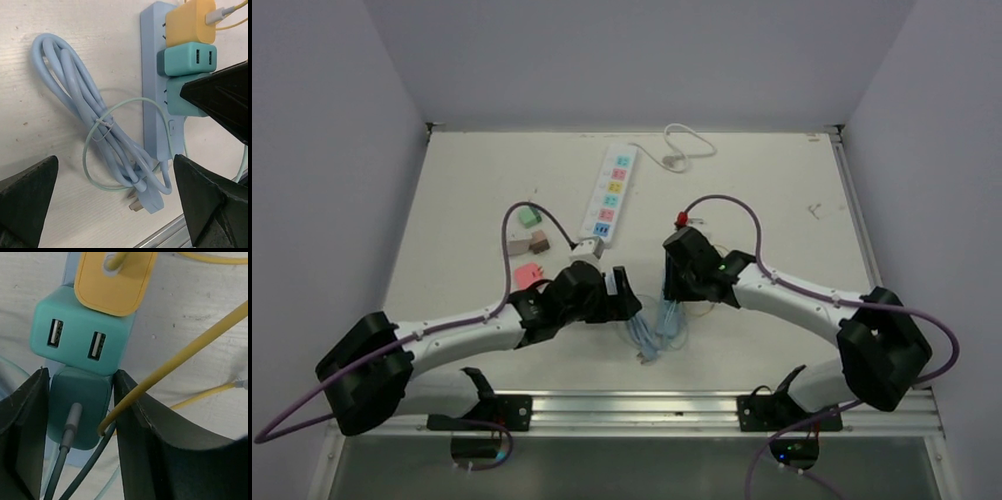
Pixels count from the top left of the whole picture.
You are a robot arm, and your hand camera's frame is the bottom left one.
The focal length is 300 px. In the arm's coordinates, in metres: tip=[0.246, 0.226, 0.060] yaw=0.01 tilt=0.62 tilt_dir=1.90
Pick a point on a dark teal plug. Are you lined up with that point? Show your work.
Dark teal plug: at (80, 391)
Going straight down, the gripper lands at: (81, 377)
Offset right in the image ≈ 0.004 m
Offset up in the image ≈ 0.001 m
Image right, in the arm's axes = (cos(yaw), sin(yaw)) = (cos(0.01), sin(0.01)) = (1.000, 0.010)
Image up, in the arm's axes = (-sin(yaw), cos(yaw)) = (-0.010, 1.000)
Move = offset right × image right + offset up × image up = 0.004 × (1.000, 0.010) + 0.001 × (-0.010, 1.000) = (0.004, 0.001) m
Goal = tip + move = (0.246, 0.226) + (0.004, 0.001) = (0.250, 0.227) m
Length of the move = √(0.004² + 0.001²) = 0.004 m
Lined up (within 0.02 m)? 0.004 < 0.02, so yes
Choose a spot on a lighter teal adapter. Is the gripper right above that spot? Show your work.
Lighter teal adapter: at (80, 336)
Going straight down, the gripper lands at: (81, 377)
Offset right in the image ≈ 0.004 m
Offset up in the image ≈ 0.027 m
Image right, in the arm's axes = (cos(yaw), sin(yaw)) = (cos(0.01), sin(0.01)) = (1.000, 0.010)
Image up, in the arm's axes = (-sin(yaw), cos(yaw)) = (-0.010, 1.000)
Move = offset right × image right + offset up × image up = 0.004 × (1.000, 0.010) + 0.027 × (-0.010, 1.000) = (0.004, 0.027) m
Goal = tip + move = (0.246, 0.226) + (0.004, 0.027) = (0.250, 0.253) m
Length of the move = √(0.004² + 0.027²) = 0.027 m
Lined up (within 0.02 m)? 0.027 ≥ 0.02, so no
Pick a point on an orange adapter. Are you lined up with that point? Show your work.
Orange adapter: at (112, 293)
Going straight down, the gripper lands at: (81, 377)
Offset right in the image ≈ 0.017 m
Offset up in the image ≈ 0.045 m
Image right, in the arm's axes = (cos(yaw), sin(yaw)) = (cos(0.01), sin(0.01)) = (1.000, 0.010)
Image up, in the arm's axes = (-sin(yaw), cos(yaw)) = (-0.010, 1.000)
Move = offset right × image right + offset up × image up = 0.017 × (1.000, 0.010) + 0.045 × (-0.010, 1.000) = (0.017, 0.045) m
Goal = tip + move = (0.246, 0.226) + (0.017, 0.045) = (0.263, 0.271) m
Length of the move = √(0.017² + 0.045²) = 0.048 m
Lined up (within 0.02 m)? 0.048 ≥ 0.02, so no
